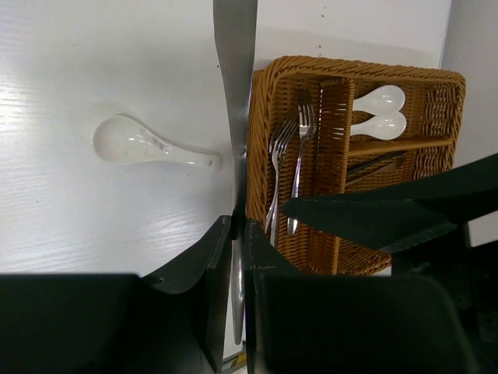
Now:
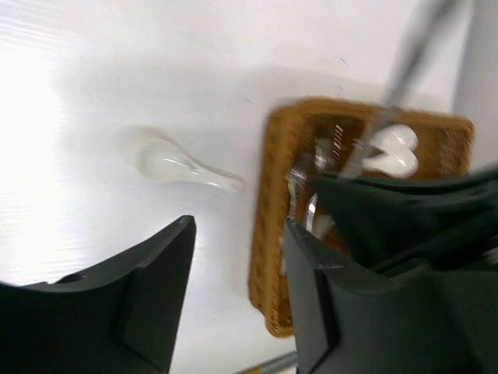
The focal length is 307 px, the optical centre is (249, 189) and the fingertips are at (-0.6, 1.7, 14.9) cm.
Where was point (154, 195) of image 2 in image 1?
[119, 179]
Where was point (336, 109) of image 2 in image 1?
[315, 69]
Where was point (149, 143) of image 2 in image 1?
[105, 121]
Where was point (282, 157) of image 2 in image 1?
[258, 126]
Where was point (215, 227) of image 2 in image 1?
[194, 208]
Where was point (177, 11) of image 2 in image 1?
out of view
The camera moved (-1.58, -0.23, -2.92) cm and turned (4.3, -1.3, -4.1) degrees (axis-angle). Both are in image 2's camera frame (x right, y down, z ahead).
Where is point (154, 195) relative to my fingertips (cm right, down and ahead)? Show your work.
Same point in image 1: (119, 179)
Lens distortion: small
Without the rotation = (119, 179) rotated by (-4.3, 1.3, 4.1) degrees = (127, 193)
Disparity in x = 127 − 154 = -27 px
Pixels from centre = 127 − 249 = -122 px
Depth = (focal length × move right − pixels from centre × move ahead) / disparity = (307 × (-1.58) − (-122) × (-2.92)) / (-27) = (-485.06 − 356.24) / (-27) = -841.3 / (-27) = 31.2 cm
Right of the camera = (x − centre x) × depth / focal length = (154 − 249) × 31.2 / 307 = -9.7 cm
Down from the camera = (y − centre y) × depth / focal length = (195 − 189) × 31.2 / 307 = 0.6 cm
From the fingertips = (right, down, depth) − fingertips = (-9.7, 0.6, 31.2) − (-0.6, 1.7, 14.9) = (-9.1, -1.1, 16.3) cm
Would the fingertips close on that exact spot? no
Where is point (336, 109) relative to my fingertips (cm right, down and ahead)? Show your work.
Same point in image 1: (315, 69)
Lens distortion: small
Without the rotation = (315, 69) rotated by (-4.3, 1.3, 4.1) degrees = (328, 99)
Disparity in y = 99 − 109 = -10 px
Pixels from centre = 99 − 189 = -90 px
Depth = (focal length × move down − pixels from centre × move ahead) / disparity = (307 × (-0.23) − (-90) × (-2.92)) / (-10) = (-70.61 − 262.8) / (-10) = -333.41 / (-10) = 33.3 cm
Right of the camera ≈ 9.6 cm
Down from the camera ≈ -8.8 cm
From the fingertips = (right, down, depth) − fingertips = (9.6, -8.8, 33.3) − (-0.6, 1.7, 14.9) = (10.2, -10.5, 18.4) cm
Would the fingertips close on that exact spot? no
